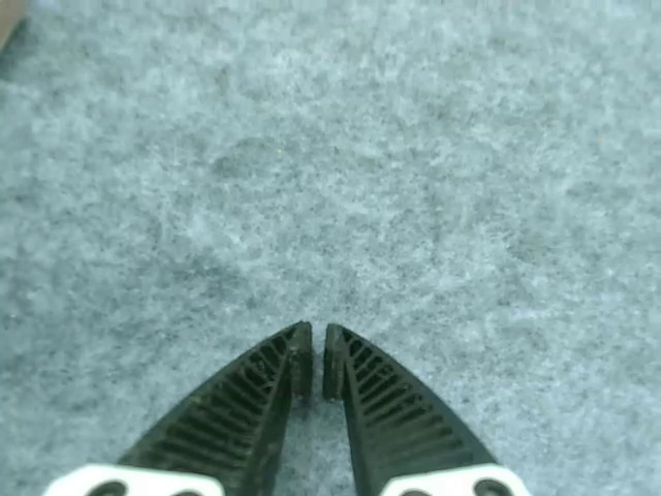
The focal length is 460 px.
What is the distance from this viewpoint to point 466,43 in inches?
5.05

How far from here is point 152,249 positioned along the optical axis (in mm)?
119

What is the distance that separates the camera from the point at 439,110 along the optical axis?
12.7 centimetres

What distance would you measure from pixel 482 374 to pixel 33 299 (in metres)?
0.117

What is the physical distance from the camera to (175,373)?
11.8 centimetres

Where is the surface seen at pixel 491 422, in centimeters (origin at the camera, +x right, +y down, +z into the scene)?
(4.0, 4.6, 12.5)

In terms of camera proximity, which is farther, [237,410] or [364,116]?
[364,116]

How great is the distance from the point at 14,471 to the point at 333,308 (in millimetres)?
88

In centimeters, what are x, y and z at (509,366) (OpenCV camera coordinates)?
(4.5, 3.2, 12.6)

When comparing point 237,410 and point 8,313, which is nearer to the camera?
point 237,410

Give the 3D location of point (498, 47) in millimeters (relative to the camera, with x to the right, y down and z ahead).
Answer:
(43, -56, 129)

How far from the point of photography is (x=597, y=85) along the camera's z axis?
5.15 inches

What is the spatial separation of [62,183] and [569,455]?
151mm

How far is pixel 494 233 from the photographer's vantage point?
0.127m

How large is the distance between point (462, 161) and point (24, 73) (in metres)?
0.116

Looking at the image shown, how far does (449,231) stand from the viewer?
126 millimetres

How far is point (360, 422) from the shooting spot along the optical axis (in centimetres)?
8.9

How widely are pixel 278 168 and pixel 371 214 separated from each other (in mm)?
27

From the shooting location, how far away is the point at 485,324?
0.126 m

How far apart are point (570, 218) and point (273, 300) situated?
84 millimetres
